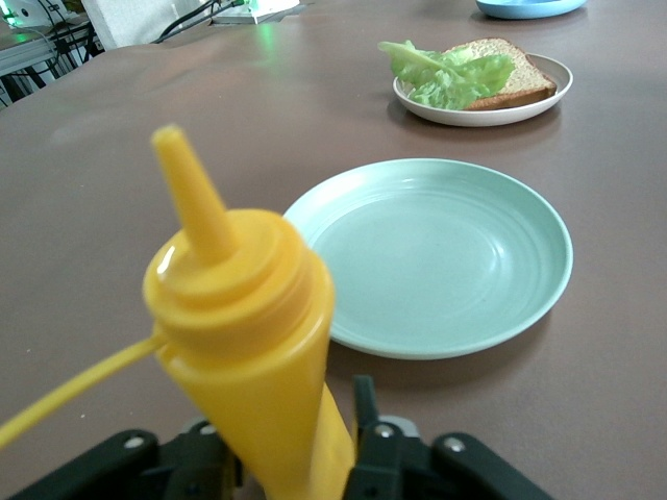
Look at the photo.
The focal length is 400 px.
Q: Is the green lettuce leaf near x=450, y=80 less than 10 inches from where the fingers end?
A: no
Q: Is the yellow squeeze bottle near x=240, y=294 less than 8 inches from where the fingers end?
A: yes
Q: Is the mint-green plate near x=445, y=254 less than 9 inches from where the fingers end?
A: yes
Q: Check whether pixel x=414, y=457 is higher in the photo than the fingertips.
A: no
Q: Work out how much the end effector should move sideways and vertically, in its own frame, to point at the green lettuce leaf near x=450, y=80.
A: 5.6 inches to the right, then 8.5 inches up
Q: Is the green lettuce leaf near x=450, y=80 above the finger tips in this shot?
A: yes
